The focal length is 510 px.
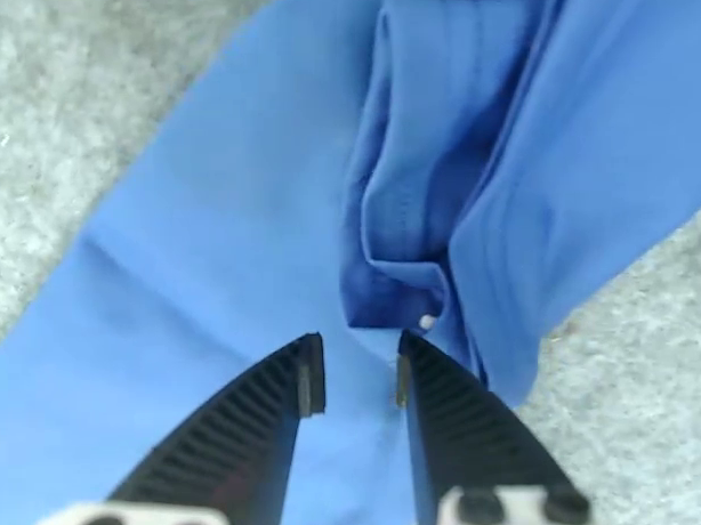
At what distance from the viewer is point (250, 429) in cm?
9.8

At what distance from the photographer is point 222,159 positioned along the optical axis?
138mm

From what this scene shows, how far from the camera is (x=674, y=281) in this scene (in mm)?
165

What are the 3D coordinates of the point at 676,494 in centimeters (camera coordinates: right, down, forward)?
(13.4, 9.6, 21.1)

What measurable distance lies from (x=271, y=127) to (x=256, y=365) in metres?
0.06

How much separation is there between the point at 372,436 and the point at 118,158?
120 mm

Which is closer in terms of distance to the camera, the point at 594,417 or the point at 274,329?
the point at 274,329

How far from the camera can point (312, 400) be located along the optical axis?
12.4cm

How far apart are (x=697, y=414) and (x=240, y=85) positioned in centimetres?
19.7

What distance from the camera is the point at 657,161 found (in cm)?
13.1

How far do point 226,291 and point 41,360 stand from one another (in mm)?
68

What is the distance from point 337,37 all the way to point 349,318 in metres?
0.08

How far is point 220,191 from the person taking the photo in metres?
0.14

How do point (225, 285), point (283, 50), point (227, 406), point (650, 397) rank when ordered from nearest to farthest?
point (227, 406) → point (283, 50) → point (225, 285) → point (650, 397)

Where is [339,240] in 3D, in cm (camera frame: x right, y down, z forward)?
(-0.3, -0.6, 14.8)

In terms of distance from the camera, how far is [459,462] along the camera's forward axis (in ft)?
0.29

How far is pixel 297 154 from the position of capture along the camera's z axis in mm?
138

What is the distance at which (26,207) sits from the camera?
0.485ft

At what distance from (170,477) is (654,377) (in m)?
0.17

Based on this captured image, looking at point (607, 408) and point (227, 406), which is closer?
point (227, 406)

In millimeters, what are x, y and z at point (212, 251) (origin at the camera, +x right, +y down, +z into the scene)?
(-40, -3, 150)

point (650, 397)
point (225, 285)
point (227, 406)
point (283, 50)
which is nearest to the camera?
point (227, 406)

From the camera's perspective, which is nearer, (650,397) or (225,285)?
(225,285)
